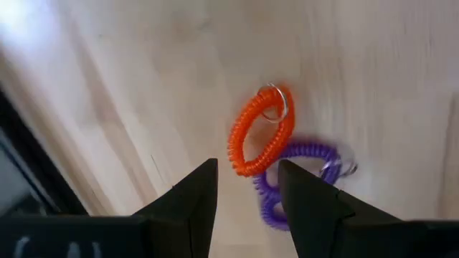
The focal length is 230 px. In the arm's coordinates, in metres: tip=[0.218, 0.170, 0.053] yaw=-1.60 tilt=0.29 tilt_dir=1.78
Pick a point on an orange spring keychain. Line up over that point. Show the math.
Orange spring keychain: at (259, 132)
Spot straight below the gripper: (269, 127)
Offset right in the image ~ -0.007 m
Offset up in the image ~ -0.004 m
Image right, in the arm's axes = (cos(yaw), sin(yaw)) = (cos(-1.60), sin(-1.60)) = (-0.029, -1.000)
Image up, in the arm's axes = (-sin(yaw), cos(yaw)) = (1.000, -0.029)
Move = offset right * image right + offset up * image up = -0.007 * (-0.029, -1.000) + (-0.004) * (1.000, -0.029) = (-0.004, 0.007) m
New position = tip + move = (0.218, 0.170) + (-0.004, 0.007) = (0.214, 0.177) m
Length of the move = sqrt((-0.004)**2 + 0.007**2) = 0.008 m
Lined up before moving (within 0.02 m)? 0.008 < 0.02, so yes
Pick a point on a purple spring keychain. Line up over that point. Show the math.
Purple spring keychain: at (310, 150)
Spot straight below the gripper: (269, 127)
Offset right in the image ~ 0.027 m
Offset up in the image ~ -0.011 m
Image right, in the arm's axes = (cos(yaw), sin(yaw)) = (cos(-1.60), sin(-1.60)) = (-0.029, -1.000)
Image up, in the arm's axes = (-sin(yaw), cos(yaw)) = (1.000, -0.029)
Move = offset right * image right + offset up * image up = 0.027 * (-0.029, -1.000) + (-0.011) * (1.000, -0.029) = (-0.012, -0.027) m
New position = tip + move = (0.218, 0.170) + (-0.012, -0.027) = (0.206, 0.143) m
Length of the move = sqrt((-0.012)**2 + (-0.027)**2) = 0.030 m
Lined up before moving (within 0.02 m)? 0.030 >= 0.02, so no
